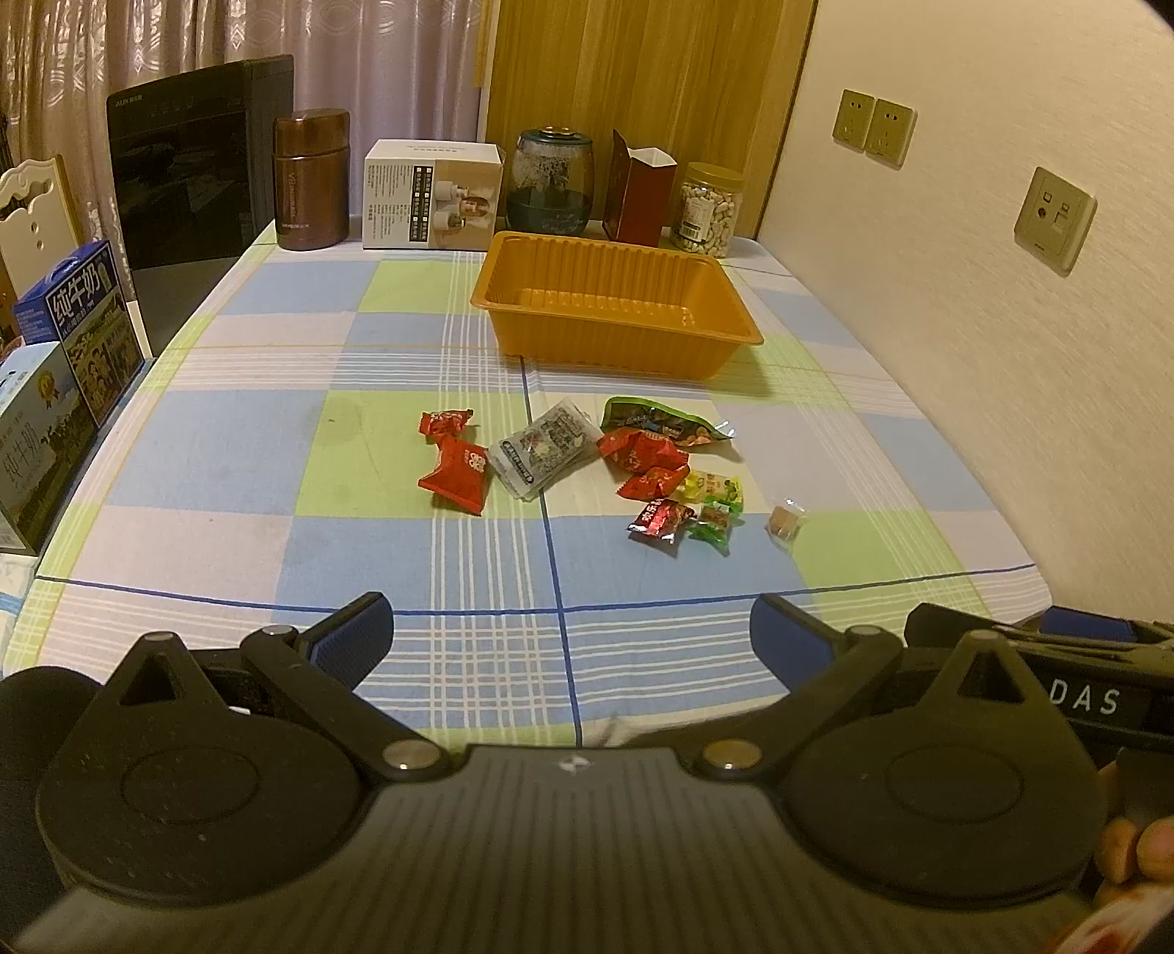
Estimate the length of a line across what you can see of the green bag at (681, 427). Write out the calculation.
True size ≈ 10.5 cm
Edges: (603, 410), (730, 438)
Size in pixels = √((730 - 603)² + (438 - 410)²) = 130 px
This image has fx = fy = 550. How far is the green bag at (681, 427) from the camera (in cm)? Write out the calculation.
Distance = focal length · true size / size in pixels = 550 · 10.5 / 130 = 44.4 cm
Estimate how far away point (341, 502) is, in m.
0.355
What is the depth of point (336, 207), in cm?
65.0
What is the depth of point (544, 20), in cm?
61.0
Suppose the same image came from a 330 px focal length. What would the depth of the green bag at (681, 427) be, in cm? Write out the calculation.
Distance = focal length · true size / size in pixels = 330 · 10.5 / 130 = 26.7 cm
